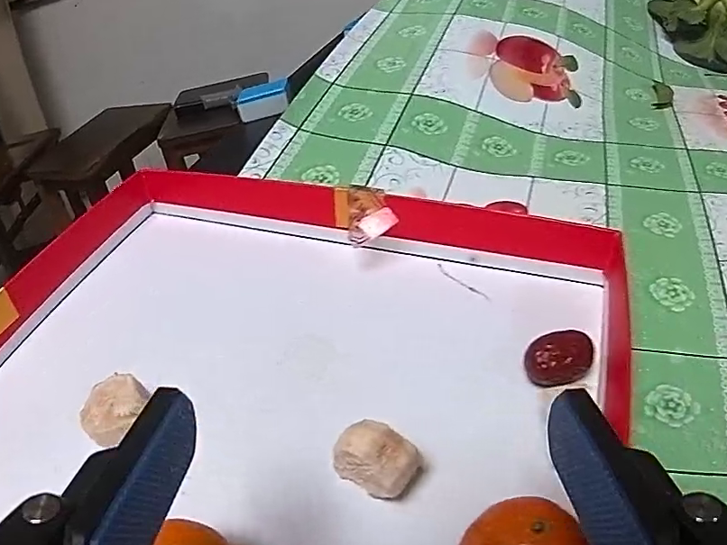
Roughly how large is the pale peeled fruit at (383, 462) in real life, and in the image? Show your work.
True size: about 2.5 cm
Endpoints: (339, 436), (412, 480)
Apparent size = sqrt((412 - 339)^2 + (480 - 436)^2) = 85 px
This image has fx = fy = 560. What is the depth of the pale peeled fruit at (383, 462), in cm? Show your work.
Depth = focal length * true size / apparent size = 560 * 2.5 / 85 = 16.5 cm
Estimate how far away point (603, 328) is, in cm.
21.0
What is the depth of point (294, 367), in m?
0.21
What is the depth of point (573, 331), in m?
0.20
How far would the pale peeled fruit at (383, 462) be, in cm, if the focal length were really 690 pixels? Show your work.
Depth = focal length * true size / apparent size = 690 * 2.5 / 85 = 20.3 cm
